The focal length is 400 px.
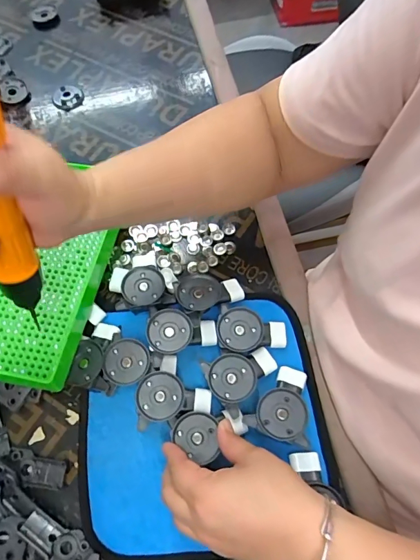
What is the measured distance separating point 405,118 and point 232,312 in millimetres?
208

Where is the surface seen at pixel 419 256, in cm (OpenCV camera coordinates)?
(12.9, -1.4, 24.8)

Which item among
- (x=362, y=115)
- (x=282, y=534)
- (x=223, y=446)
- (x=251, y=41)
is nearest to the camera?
(x=282, y=534)

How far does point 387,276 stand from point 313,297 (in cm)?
12.5

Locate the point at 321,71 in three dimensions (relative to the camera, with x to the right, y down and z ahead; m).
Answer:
(0.080, -0.150, 0.294)

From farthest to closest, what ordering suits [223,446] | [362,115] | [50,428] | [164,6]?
[164,6] → [50,428] → [223,446] → [362,115]

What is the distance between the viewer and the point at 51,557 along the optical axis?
0.32m

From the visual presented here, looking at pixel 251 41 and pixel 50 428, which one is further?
pixel 251 41

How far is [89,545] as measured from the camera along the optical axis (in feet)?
1.04

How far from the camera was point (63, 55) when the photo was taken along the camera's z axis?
582 mm

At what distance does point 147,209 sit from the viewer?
306 mm

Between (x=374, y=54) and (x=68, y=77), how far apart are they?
1.466 ft

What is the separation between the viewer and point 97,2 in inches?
24.21

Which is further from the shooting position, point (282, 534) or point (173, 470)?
point (173, 470)

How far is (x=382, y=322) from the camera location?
0.917 ft

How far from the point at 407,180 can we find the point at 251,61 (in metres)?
0.70

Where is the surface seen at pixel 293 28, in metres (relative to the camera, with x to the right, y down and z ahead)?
(0.326, -0.973, 1.592)

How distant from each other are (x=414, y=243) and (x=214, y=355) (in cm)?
20.5

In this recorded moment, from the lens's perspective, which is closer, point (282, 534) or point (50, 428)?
point (282, 534)

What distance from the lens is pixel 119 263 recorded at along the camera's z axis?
1.439ft

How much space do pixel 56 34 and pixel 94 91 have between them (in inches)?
5.69

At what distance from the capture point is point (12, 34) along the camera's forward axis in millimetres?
609

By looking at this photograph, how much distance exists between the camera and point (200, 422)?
0.34 meters
